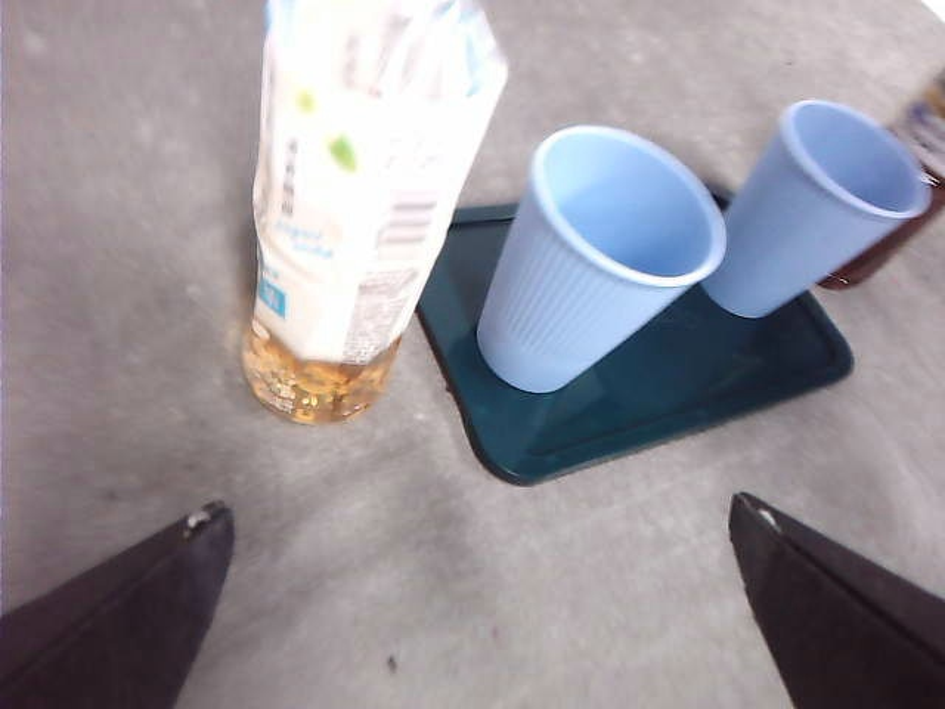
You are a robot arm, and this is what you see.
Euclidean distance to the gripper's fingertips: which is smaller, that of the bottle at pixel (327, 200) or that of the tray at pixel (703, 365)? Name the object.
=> the bottle
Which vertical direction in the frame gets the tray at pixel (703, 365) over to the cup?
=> up
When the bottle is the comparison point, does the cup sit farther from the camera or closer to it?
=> farther
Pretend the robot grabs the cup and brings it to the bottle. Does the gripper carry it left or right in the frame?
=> left
